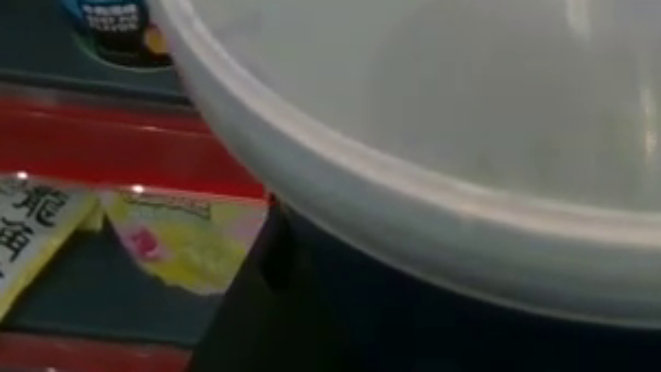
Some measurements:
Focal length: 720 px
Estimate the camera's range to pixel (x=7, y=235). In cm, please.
70.9 centimeters.
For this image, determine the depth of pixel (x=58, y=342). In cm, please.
69.3 centimeters.
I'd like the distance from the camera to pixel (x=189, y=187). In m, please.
0.315 meters.
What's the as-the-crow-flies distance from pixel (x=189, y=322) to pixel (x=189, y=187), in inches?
16.1 inches.
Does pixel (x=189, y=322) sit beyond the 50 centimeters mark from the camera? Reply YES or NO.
YES.
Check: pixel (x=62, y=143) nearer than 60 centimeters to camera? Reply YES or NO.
YES.
